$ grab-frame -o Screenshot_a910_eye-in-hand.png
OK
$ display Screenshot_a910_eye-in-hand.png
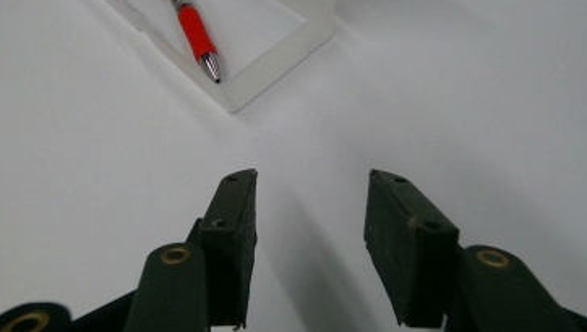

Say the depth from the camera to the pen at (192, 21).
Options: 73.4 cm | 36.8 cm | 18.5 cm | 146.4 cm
18.5 cm

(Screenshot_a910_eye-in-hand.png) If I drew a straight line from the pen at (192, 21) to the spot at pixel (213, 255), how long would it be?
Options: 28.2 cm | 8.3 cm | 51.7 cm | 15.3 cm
15.3 cm

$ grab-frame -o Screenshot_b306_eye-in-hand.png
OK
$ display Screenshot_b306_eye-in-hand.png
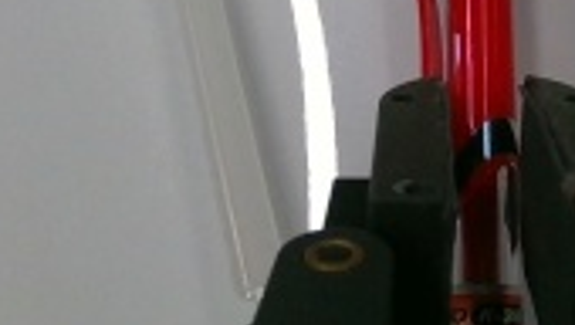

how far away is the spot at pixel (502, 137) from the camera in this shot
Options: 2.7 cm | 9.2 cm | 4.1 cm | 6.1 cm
9.2 cm

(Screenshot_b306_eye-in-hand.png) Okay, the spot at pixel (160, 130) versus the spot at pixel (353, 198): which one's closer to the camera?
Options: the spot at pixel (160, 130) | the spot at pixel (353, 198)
the spot at pixel (353, 198)

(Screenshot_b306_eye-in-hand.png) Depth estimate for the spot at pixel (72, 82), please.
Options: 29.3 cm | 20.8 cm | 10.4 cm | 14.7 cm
14.7 cm

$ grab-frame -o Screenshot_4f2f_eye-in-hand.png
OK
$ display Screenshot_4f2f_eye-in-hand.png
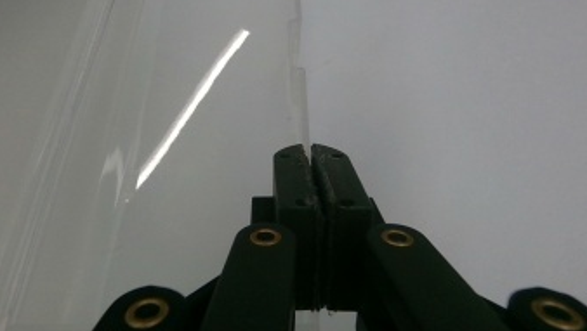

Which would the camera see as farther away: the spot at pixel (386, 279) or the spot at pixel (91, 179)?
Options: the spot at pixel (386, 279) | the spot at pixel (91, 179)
the spot at pixel (91, 179)

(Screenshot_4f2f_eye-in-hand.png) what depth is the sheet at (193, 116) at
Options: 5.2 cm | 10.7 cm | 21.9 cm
21.9 cm

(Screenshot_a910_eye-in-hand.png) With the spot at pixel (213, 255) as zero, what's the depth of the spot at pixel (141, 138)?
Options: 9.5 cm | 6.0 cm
9.5 cm

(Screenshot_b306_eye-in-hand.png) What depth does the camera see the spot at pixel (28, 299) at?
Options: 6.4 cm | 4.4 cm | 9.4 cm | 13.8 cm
13.8 cm

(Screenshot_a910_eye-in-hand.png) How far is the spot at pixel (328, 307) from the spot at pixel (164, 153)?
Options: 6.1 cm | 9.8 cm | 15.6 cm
9.8 cm

